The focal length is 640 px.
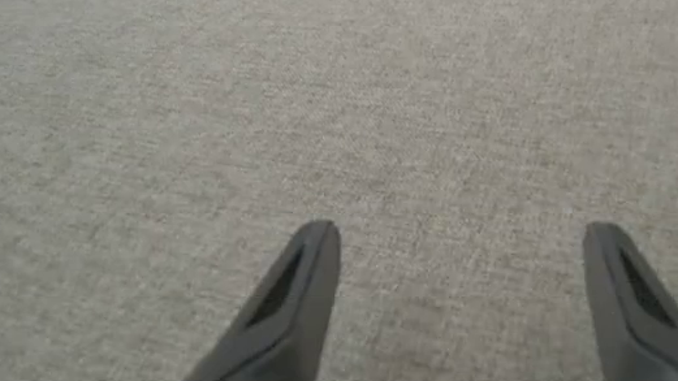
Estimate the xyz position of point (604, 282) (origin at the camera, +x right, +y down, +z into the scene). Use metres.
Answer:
(0.039, 0.014, 0.092)

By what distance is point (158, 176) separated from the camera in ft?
0.538

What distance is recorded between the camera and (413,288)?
123 mm

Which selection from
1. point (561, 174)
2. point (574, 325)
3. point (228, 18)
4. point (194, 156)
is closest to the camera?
point (574, 325)

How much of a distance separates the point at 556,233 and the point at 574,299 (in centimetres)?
1.6

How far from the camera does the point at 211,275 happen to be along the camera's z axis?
13.6 cm

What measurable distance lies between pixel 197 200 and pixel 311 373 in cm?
7.2

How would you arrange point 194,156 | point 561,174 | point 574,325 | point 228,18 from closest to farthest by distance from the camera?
point 574,325, point 561,174, point 194,156, point 228,18

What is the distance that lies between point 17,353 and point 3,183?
0.186 ft

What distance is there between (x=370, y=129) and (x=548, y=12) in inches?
3.13

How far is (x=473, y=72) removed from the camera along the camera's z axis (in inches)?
6.90

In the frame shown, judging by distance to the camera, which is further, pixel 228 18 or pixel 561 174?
pixel 228 18

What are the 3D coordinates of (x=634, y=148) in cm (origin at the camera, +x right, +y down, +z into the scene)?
(6.7, -0.9, 13.9)

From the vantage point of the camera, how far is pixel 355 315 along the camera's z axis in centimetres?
12.1

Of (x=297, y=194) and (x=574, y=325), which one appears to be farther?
(x=297, y=194)

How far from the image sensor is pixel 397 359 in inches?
4.44

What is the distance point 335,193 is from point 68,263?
56 millimetres

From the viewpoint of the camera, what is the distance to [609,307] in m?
0.088

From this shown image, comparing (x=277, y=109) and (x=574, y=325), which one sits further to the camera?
(x=277, y=109)

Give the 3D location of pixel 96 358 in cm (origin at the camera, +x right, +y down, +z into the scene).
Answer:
(-4.3, 3.0, 12.7)

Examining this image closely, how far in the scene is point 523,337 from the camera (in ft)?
0.360

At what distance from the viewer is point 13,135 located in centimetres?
19.0
